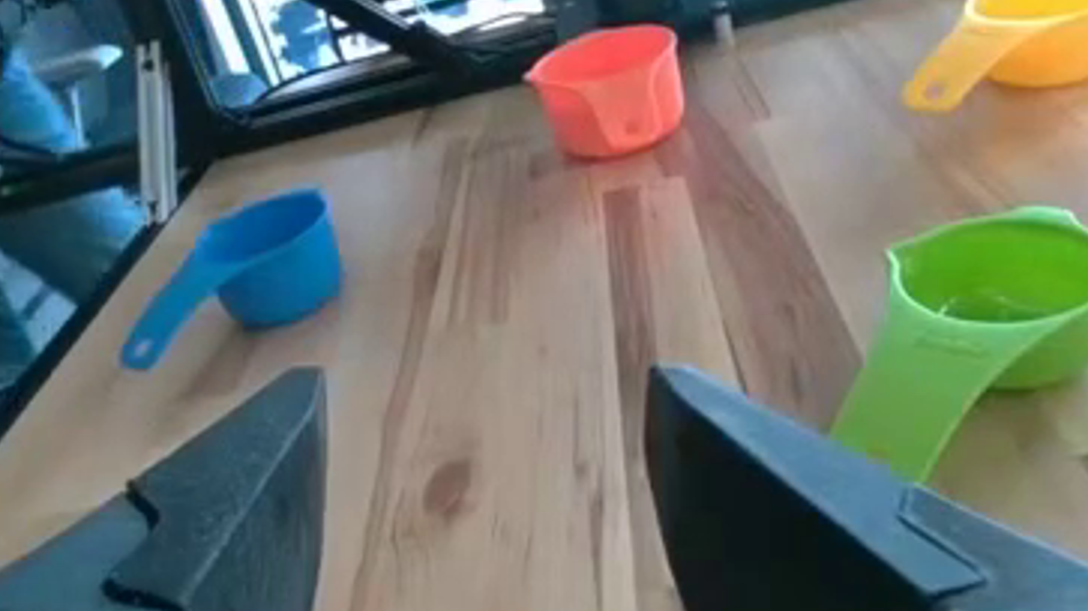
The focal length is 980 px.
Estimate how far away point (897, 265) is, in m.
0.34
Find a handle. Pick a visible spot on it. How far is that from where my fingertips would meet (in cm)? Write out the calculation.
Where the fingertips would meet: pixel (501, 404), depth ≈ 10.9 cm
Handle: pixel (975, 46), depth ≈ 46.2 cm
Forward = object depth - fingertip depth = 46.2 - 10.9 = 35.3 cm
Right of the fingertips ≈ 26.1 cm
Down from the fingertips ≈ -11.1 cm
Total distance = √(forward² + right² + down²) = √(35.3² + 26.1² + (-11.1)²) = 45.3 cm
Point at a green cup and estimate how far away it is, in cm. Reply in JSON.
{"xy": [1002, 295], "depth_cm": 34.0}
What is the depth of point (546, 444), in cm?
36.5
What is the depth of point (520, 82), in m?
0.74
